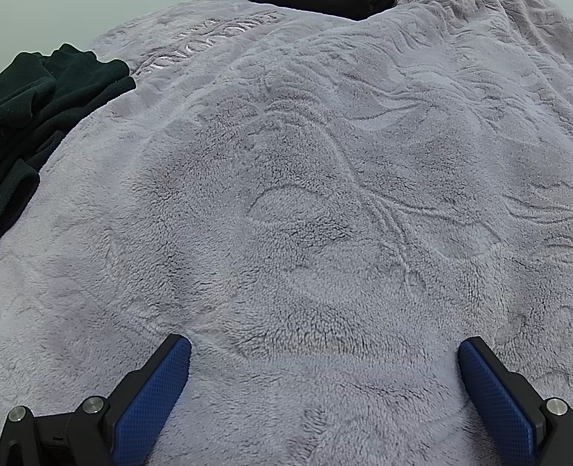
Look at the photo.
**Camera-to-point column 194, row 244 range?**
Roughly 9.6 cm from the viewpoint.

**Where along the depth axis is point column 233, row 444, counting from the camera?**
It's about 6.7 cm away.

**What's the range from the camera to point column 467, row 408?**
6.6 cm or so.

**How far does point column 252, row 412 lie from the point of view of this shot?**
I'd say 7.3 cm.

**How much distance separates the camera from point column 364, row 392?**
Looks like 7.3 cm.

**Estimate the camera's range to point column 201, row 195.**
I'd say 10.7 cm.

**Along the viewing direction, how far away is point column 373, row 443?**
Somewhere near 6.4 cm.

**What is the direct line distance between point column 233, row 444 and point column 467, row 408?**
I get 6.4 cm.

